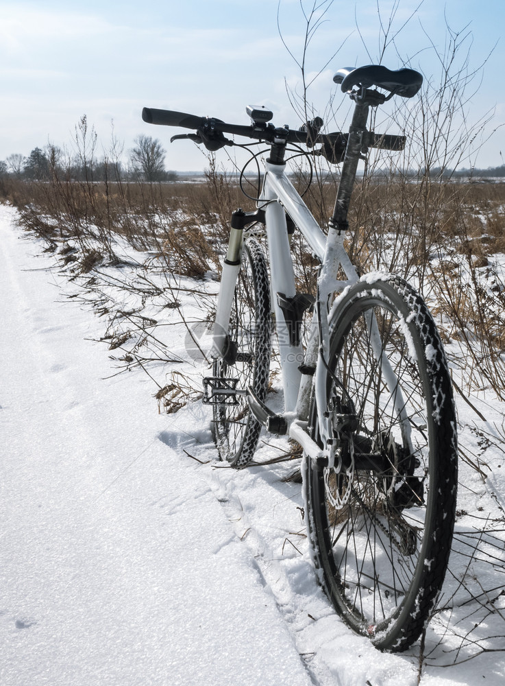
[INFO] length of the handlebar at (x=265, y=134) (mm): 648
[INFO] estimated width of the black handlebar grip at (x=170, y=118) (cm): 4
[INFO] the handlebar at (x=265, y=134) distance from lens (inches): 70
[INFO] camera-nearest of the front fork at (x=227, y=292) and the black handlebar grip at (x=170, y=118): black handlebar grip
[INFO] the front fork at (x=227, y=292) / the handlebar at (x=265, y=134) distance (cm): 48
